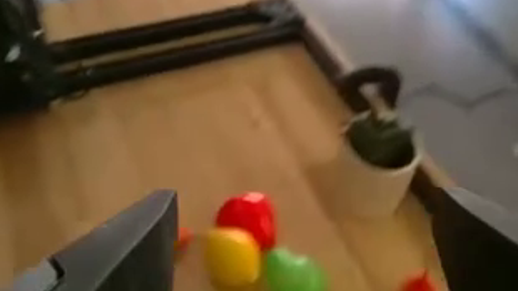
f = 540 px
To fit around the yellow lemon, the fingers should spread 4.5 centimeters.
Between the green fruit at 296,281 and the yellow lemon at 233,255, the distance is 5.8 centimeters.
